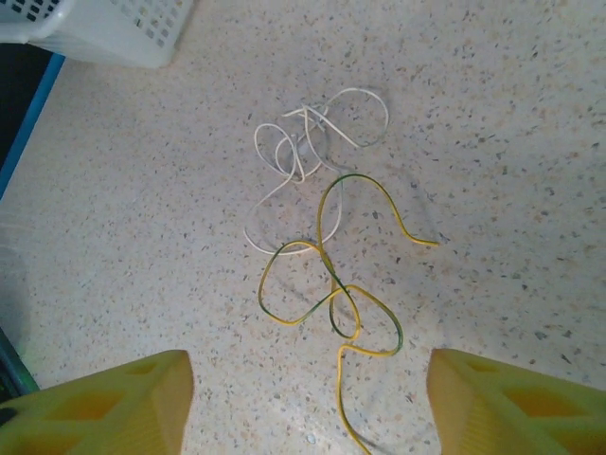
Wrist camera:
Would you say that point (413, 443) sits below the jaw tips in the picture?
yes

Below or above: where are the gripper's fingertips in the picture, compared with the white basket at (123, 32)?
below

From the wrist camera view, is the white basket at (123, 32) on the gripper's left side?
yes

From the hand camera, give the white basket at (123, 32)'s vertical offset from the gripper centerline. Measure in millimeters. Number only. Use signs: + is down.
-85

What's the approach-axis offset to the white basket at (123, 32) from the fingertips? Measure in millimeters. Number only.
279

